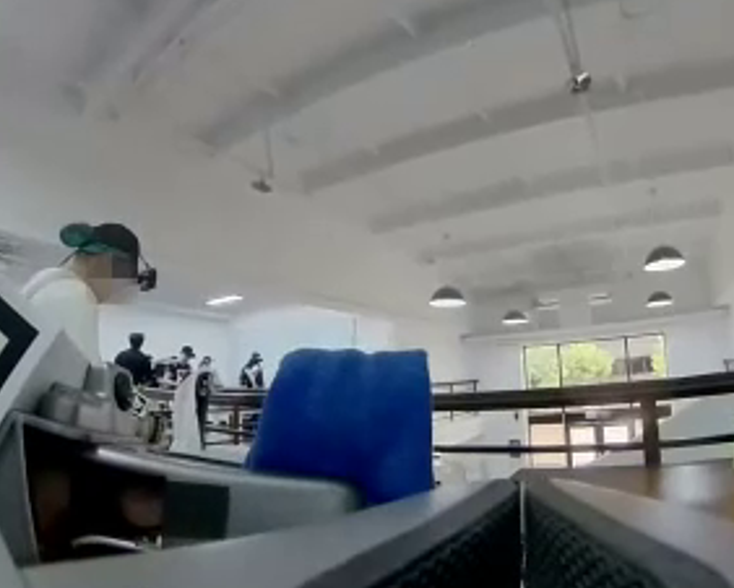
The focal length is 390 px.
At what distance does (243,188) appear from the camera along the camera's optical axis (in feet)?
16.892

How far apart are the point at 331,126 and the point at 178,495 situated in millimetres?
4530

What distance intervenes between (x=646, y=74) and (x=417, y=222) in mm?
3619

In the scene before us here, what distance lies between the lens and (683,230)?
4.726 meters

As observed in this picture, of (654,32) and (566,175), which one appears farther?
(566,175)

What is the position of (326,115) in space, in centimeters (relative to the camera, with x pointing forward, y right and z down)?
(408.0, -49.2, -182.1)

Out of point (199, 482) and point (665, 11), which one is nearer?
point (199, 482)

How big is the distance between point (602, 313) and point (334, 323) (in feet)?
14.926

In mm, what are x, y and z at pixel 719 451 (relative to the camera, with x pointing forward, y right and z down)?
(923, 1149, 574)

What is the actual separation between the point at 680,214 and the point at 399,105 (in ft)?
14.517

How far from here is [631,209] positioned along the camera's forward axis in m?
4.769

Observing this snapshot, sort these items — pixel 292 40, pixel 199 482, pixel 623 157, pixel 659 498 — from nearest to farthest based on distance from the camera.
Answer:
1. pixel 199 482
2. pixel 659 498
3. pixel 292 40
4. pixel 623 157

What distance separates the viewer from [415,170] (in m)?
4.843

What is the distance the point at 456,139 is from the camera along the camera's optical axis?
4.061 metres

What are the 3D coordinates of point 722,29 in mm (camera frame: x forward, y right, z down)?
(1936, 2637, -2264)

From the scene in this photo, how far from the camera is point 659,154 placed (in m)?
3.711

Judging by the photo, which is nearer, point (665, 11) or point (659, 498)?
point (659, 498)

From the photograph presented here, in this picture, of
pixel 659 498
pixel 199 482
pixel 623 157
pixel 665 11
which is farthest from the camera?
pixel 623 157

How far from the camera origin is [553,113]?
11.237ft

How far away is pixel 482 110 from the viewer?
3.735 metres

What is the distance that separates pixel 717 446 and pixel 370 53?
11.507 feet

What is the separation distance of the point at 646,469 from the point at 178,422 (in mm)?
2317

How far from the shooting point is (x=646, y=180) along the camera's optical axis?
4094mm
